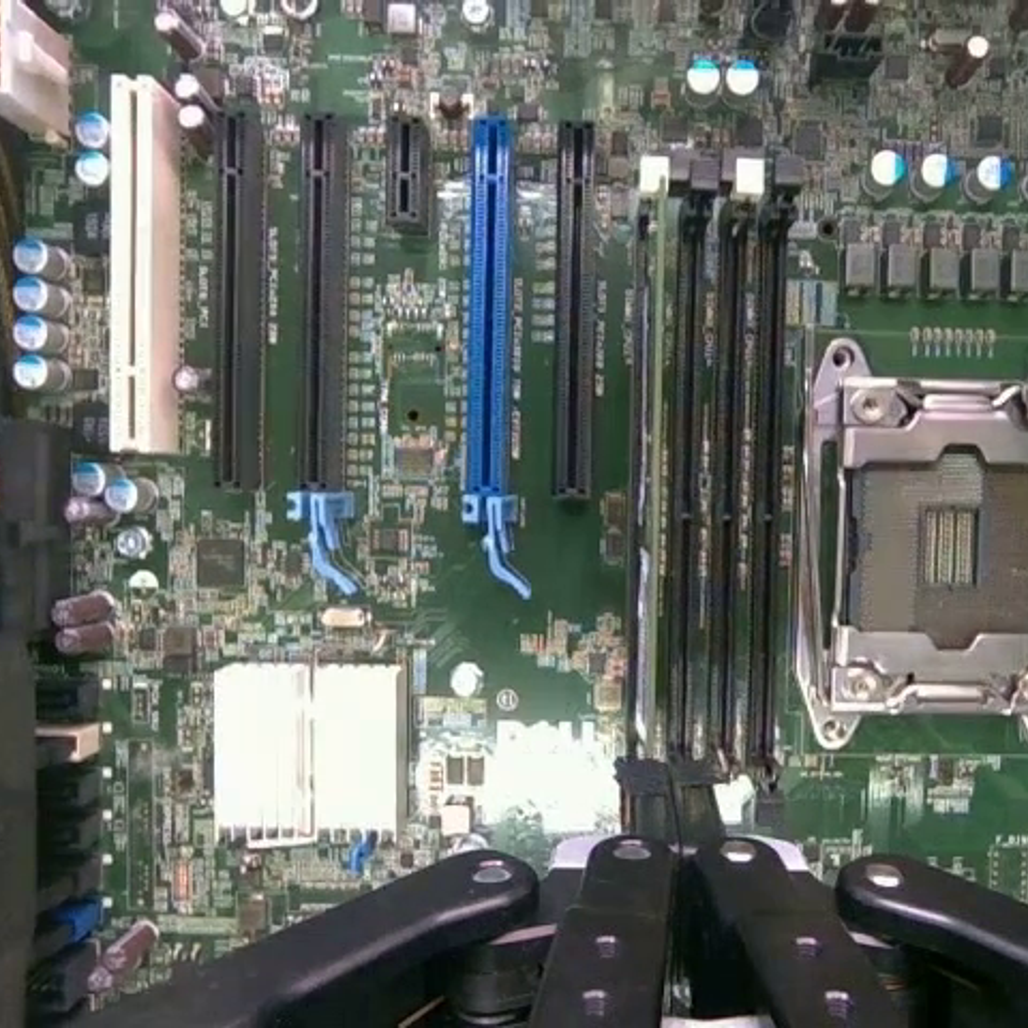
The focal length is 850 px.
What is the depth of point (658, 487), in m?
0.210
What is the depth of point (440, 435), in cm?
21.0
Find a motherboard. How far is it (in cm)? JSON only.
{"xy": [444, 324], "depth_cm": 20.9}
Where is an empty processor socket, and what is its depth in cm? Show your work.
Location: (956, 536)
Endpoints: (956, 382), (956, 714)
Span in the image = 714 - 382 = 332 px
Actual span ~ 8.3 cm
Depth = focal length * actual span / span in the image = 850 * 8.3 / 332 = 21.3 cm
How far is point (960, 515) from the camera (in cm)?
21.2
